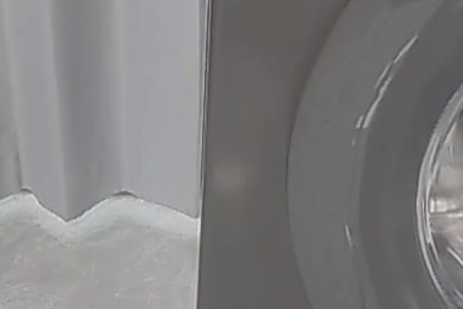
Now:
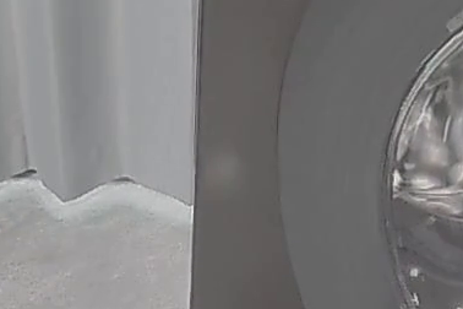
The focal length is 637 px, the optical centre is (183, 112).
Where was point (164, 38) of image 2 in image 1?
[167, 49]
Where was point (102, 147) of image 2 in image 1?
[102, 165]
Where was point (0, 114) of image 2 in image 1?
out of view
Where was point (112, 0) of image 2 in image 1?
[113, 9]
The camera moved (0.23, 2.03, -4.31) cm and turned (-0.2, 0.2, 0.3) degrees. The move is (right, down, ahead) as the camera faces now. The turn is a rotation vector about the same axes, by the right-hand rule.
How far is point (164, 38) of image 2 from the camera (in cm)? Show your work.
Same point in image 1: (167, 49)
Lens distortion: small
Corrected for the turn = (167, 49) rotated by (0.2, -0.2, -0.3) degrees = (164, 47)
Disparity in y = 47 - 38 = 9 px, too small to triangulate
Depth by eye ~ 106.6 cm
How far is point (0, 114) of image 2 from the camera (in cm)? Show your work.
Same point in image 1: out of view, so can't triangulate
Depth by eye ~ 116.8 cm
